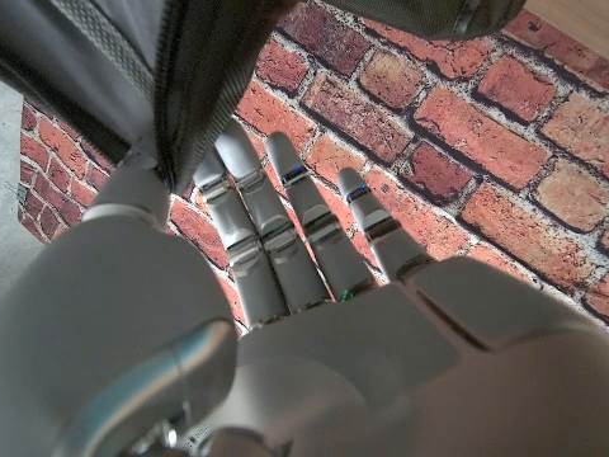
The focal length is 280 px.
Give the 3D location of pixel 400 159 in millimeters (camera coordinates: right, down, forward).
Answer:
(146, -98, 457)

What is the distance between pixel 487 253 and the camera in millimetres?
450

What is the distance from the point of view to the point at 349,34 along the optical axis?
44.9cm

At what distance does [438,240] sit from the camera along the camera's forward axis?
1.509 ft

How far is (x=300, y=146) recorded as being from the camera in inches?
19.06

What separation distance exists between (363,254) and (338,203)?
0.092 m

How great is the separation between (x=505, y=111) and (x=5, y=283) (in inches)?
64.81

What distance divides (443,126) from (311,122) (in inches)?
7.77

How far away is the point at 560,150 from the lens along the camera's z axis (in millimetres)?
419

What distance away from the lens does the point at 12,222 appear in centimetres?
91.9

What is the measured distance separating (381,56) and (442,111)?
0.117 meters

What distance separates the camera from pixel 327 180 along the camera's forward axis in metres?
0.483

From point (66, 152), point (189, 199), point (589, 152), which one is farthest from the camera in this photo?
point (66, 152)

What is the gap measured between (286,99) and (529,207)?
1.289 ft

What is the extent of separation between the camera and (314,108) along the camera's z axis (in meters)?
0.471

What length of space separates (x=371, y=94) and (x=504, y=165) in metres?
0.212

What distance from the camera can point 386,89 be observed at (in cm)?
44.9

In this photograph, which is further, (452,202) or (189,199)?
(189,199)

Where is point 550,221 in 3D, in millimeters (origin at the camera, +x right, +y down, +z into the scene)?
(341, -8, 432)

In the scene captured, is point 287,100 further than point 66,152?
No

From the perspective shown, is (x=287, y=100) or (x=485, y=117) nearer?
(x=485, y=117)

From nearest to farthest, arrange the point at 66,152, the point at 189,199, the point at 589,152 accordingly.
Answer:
the point at 589,152 < the point at 189,199 < the point at 66,152

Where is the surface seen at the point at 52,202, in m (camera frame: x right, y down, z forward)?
(-0.685, -0.065, 0.707)
